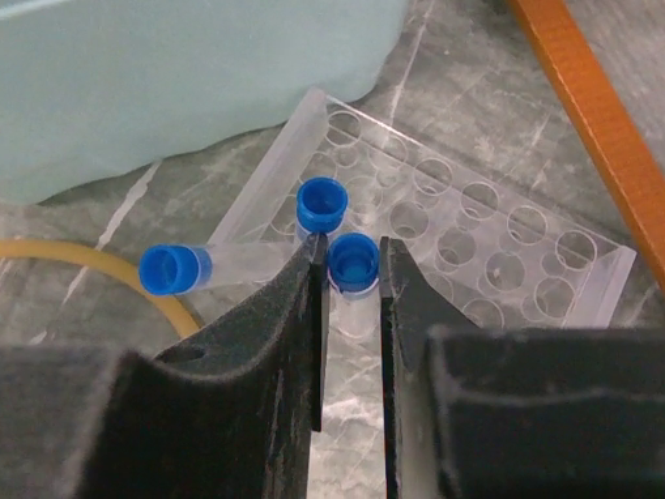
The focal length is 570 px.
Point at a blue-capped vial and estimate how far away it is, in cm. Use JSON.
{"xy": [322, 192], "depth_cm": 14.5}
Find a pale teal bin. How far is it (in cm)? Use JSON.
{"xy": [56, 45], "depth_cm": 12.7}
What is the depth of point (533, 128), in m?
0.251
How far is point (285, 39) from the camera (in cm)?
16.4
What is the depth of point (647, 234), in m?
0.212
